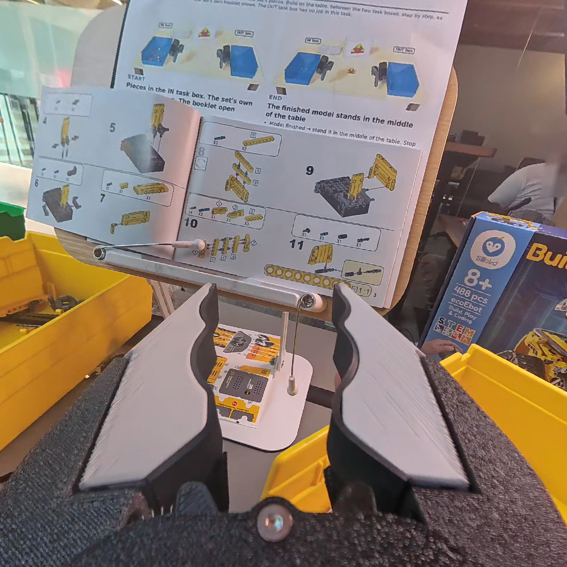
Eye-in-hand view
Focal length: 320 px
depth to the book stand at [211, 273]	11.0 in.
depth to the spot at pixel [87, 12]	159.2 in.
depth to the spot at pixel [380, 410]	2.9 in.
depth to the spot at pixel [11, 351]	9.8 in.
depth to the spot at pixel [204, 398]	3.0 in.
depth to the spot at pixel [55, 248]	18.9 in.
